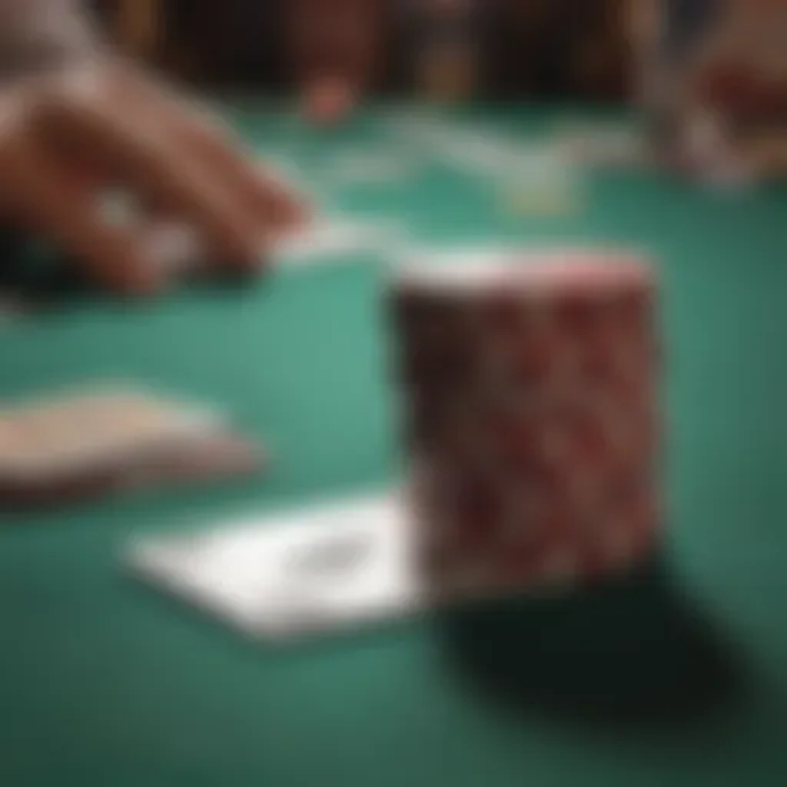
Which has more distance from the camera: the white playing card @ (x=292, y=569) or the surface at (x=692, y=374)? Answer in a sentence.
Comparing how far the surface at (x=692, y=374) and the white playing card @ (x=292, y=569) are from the camera, the farther is the surface at (x=692, y=374).

What's the camera's distance to the surface at (x=561, y=409)? [millimetres] Answer in a sentence.
Seen from the camera, the surface at (x=561, y=409) lies at a depth of 471 millimetres.

Please determine how far apart the white playing card @ (x=292, y=569) and the surface at (x=561, y=409) are. [millimetres] Answer in a sentence.
The 3D distance between the white playing card @ (x=292, y=569) and the surface at (x=561, y=409) comes to 49 millimetres.

Tell me the distance between the surface at (x=489, y=674) and the surface at (x=495, y=475). [millimetres] Answer in a sentence.
The surface at (x=489, y=674) and the surface at (x=495, y=475) are 40 millimetres apart.

Please report the distance between the lens and the surface at (x=495, y=475). [millimetres] Answer in a sentence.
From the lens, the surface at (x=495, y=475) is about 470 millimetres away.

